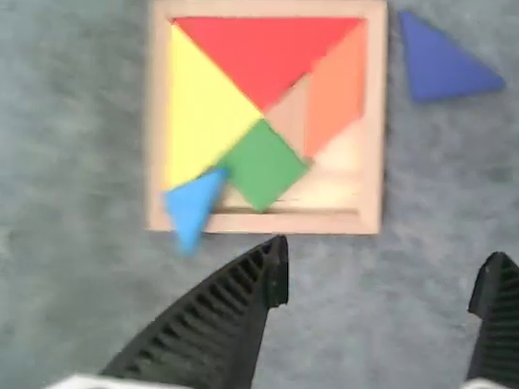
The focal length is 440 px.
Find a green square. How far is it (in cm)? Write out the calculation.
Pixel: (263, 166)
Endpoints: (238, 141), (285, 191)
Apparent size = √((285 - 238)² + (191 - 141)²) = 69 px
Actual size ≈ 3.8 cm
Distance = focal length · actual size / apparent size = 440 · 3.8 / 69 = 24.2 cm
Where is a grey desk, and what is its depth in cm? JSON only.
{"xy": [505, 171], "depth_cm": 23.6}
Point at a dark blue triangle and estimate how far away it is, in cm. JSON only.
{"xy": [437, 64], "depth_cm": 23.0}
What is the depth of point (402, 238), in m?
0.242
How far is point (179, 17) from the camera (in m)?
0.250
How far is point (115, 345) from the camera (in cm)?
25.7
